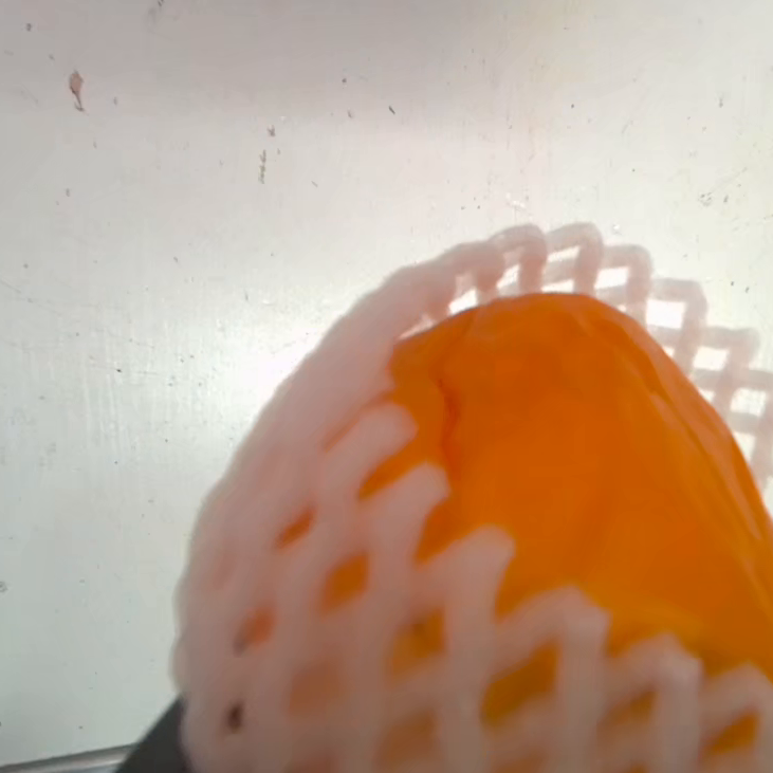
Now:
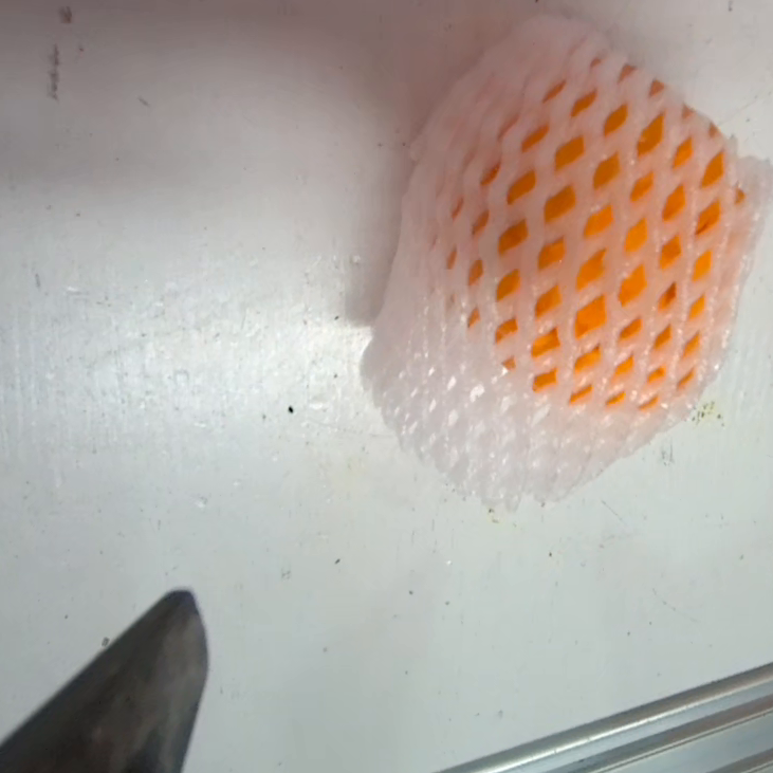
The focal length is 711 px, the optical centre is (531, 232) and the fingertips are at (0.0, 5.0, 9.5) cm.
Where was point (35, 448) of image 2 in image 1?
[238, 406]
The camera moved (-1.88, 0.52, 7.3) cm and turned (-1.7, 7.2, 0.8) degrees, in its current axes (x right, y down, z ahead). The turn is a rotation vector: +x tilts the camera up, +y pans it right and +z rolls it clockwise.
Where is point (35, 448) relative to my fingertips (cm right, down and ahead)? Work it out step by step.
Same point in image 1: (238, 406)
Lens distortion: small
Without the rotation = (238, 406) rotated by (1.7, -7.2, -0.8) degrees = (132, 399)
Parallax in x = 132 - 35 = 97 px
Pixels from centre = 132 - 531 = -399 px
Depth = (focal length * move right - pixels from centre * move ahead) / parallax = (711 * (-1.88) - (-399) * 7.3) / 97 = (-1336.68 - (-2912.7)) / 97 = 1576.02 / 97 = 16.2 cm
Right of the camera ≈ -11.3 cm
Down from the camera ≈ 4.6 cm
From the fingertips = (right, down, depth) - fingertips = (-11.3, 4.6, 16.2) - (0.0, 5.0, 9.5) = (-11.3, -0.4, 6.7) cm
If I closed now, would that point be between the fingertips? no
